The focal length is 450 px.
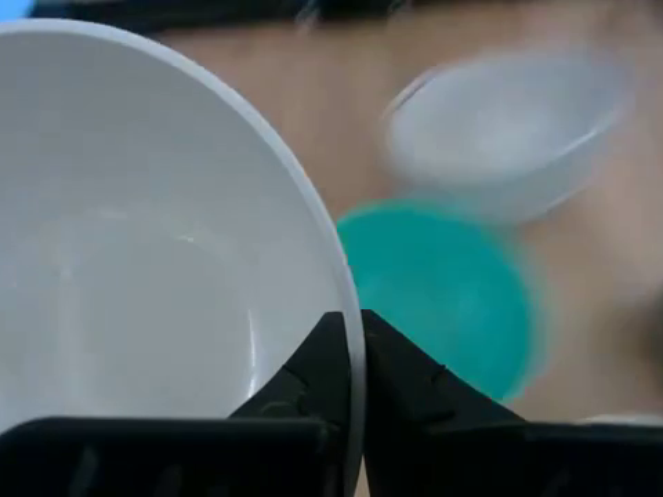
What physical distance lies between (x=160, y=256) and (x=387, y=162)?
1.078ft

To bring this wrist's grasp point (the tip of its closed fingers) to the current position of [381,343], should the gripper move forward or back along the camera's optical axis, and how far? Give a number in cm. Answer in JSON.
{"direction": "back", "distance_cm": 2.4}

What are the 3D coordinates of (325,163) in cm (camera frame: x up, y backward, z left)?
(8.2, -43.5, 0.7)

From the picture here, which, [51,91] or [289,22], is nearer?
[51,91]

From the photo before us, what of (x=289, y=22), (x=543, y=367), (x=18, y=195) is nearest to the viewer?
(x=18, y=195)

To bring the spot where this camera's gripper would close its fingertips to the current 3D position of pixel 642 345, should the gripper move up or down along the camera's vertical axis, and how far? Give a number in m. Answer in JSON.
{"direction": "down", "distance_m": 0.053}

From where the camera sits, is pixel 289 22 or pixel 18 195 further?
pixel 289 22

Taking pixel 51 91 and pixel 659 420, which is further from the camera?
pixel 659 420

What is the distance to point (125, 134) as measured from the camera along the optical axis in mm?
117

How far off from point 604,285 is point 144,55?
384 mm

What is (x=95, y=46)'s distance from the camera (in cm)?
9.6

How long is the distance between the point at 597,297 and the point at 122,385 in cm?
35.8

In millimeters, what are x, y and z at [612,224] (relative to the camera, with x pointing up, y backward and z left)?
(21, -396, -242)

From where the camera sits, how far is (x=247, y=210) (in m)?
0.121

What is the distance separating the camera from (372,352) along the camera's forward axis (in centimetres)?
8.2

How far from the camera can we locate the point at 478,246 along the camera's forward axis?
0.312 m

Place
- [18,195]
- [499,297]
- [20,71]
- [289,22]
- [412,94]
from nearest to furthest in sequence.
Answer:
[20,71]
[18,195]
[499,297]
[412,94]
[289,22]

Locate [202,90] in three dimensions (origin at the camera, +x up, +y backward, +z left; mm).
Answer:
(35, -98, 29)

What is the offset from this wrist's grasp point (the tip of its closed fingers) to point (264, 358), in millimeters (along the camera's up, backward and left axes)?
(-12, -22, 24)

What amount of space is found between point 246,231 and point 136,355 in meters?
0.054

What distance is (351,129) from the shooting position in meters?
0.456

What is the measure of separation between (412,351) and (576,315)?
1.074 ft

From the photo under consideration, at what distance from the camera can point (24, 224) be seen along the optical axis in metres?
0.130

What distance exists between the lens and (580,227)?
1.297 ft

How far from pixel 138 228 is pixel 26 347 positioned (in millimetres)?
51

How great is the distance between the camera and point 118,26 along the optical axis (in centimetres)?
53.2

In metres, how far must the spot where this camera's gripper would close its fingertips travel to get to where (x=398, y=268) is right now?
0.227
